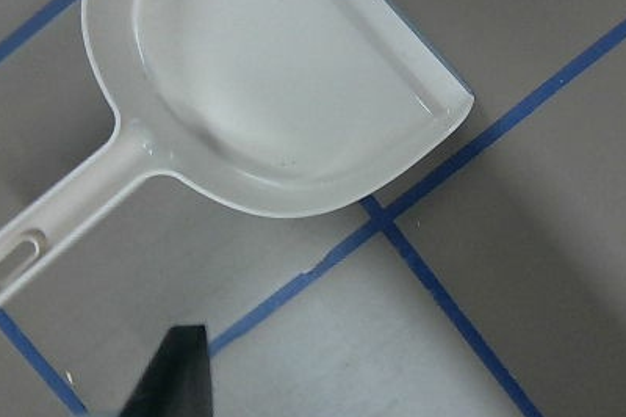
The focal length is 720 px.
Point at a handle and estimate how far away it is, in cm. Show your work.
Location: (68, 210)
Opposite edges: (38, 200), (73, 242)
Span in pixels = √((73 - 38)² + (242 - 200)²) = 55 px
Real span ≈ 3.3 cm
Depth = focal length · real span / span in pixels = 720 · 3.3 / 55 = 43.2 cm
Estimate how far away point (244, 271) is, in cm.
48.5
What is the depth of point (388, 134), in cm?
45.3
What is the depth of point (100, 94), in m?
0.462
